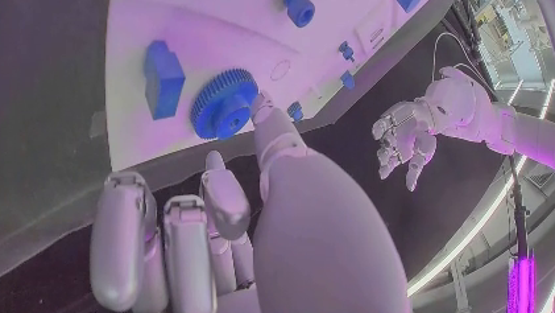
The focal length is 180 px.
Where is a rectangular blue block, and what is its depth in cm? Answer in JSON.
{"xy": [161, 78], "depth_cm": 6.0}
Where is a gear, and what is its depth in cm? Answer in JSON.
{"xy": [226, 103], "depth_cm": 12.3}
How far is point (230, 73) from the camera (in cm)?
11.6
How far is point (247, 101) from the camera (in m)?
0.14
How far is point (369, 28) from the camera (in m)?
0.17
